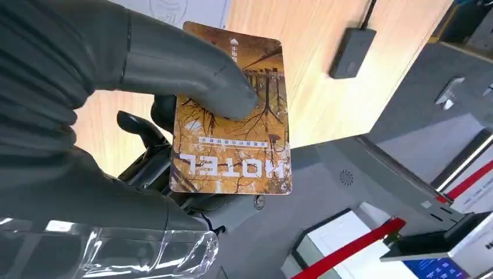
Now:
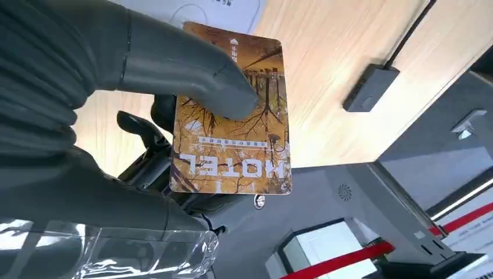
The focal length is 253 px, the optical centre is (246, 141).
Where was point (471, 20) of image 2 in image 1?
out of view
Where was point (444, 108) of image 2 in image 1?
[424, 81]
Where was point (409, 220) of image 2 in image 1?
[414, 192]
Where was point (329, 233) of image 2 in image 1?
[339, 224]
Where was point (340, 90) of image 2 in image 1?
[324, 58]
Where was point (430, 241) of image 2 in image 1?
[438, 208]
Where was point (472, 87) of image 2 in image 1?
[446, 58]
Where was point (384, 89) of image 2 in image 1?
[365, 52]
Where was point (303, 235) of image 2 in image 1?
[314, 232]
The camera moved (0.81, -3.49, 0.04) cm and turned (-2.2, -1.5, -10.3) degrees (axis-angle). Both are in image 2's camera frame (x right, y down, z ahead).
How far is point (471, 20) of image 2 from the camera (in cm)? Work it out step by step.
Same point in image 1: out of view, so can't triangulate
Estimated depth ≈ 33.1 cm
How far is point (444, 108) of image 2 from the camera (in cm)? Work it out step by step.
Same point in image 1: (424, 81)
Lens distortion: small
With the camera's turn undone = (424, 81) rotated by (2.2, 1.5, 10.3) degrees = (444, 104)
Parallax in y = 104 - 108 = -4 px, too small to triangulate
Estimated depth ≈ 228.5 cm
